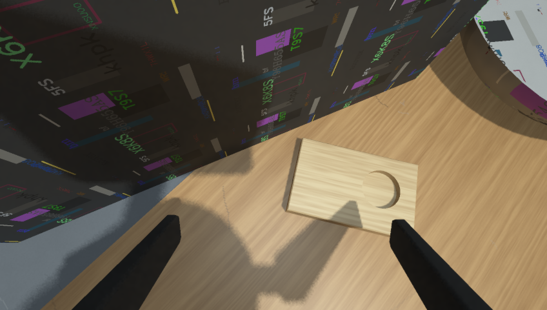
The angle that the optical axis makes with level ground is 71 degrees.
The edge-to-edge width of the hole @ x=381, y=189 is 20 millimeters.
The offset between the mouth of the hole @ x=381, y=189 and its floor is 4 millimeters.
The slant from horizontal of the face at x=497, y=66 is 79 degrees.
